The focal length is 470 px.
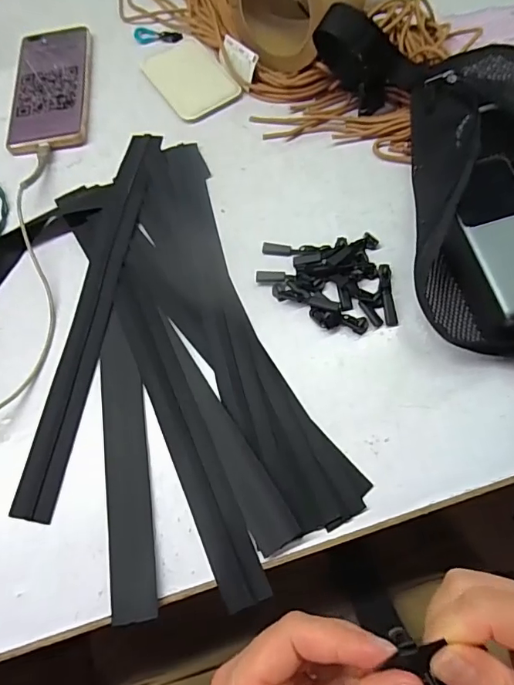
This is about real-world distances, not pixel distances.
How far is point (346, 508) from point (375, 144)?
1.045ft

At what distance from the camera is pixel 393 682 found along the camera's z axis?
198 mm

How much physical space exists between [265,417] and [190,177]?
23.5 cm

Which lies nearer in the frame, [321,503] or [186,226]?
[321,503]

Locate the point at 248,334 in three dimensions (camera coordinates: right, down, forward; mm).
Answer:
(-7, -6, 370)

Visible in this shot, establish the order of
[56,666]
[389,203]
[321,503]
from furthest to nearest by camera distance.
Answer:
1. [56,666]
2. [389,203]
3. [321,503]

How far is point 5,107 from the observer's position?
18.96 inches

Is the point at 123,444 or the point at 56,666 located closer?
the point at 123,444

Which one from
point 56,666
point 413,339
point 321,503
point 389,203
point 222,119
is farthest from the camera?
point 56,666

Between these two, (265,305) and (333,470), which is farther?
(265,305)

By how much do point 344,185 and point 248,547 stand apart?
31.0 centimetres

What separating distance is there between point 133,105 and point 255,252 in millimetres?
218

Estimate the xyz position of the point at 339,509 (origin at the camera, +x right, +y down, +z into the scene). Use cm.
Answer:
(5.5, 11.2, 31.4)

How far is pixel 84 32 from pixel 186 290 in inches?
13.52

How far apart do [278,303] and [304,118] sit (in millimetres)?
200

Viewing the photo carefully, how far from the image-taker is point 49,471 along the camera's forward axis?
0.337 meters

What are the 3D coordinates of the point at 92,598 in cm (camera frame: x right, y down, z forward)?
(-10.6, 16.5, 30.2)

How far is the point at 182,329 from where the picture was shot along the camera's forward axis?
1.226 ft

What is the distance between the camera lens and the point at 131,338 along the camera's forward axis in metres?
0.372

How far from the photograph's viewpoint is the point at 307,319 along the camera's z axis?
1.222 ft

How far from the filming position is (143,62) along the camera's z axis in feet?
1.637

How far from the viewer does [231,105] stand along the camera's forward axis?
46.5 cm

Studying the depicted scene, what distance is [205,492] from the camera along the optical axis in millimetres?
327
